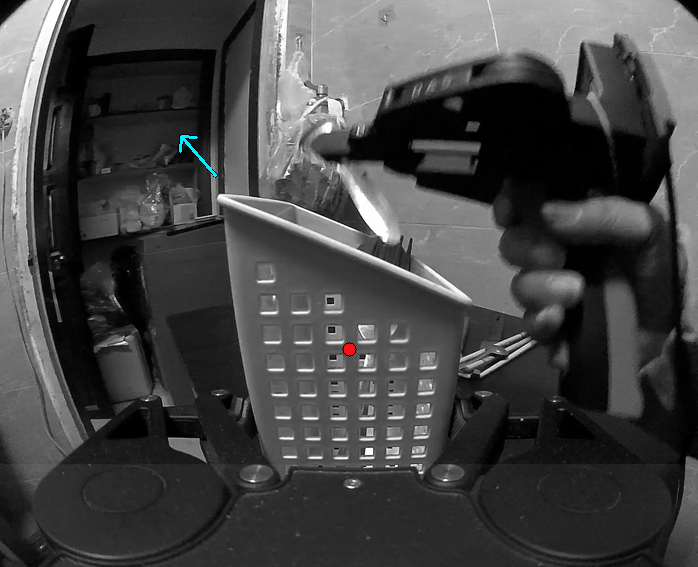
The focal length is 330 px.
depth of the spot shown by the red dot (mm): 105
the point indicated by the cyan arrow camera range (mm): 1690
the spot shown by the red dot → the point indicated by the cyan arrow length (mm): 2219
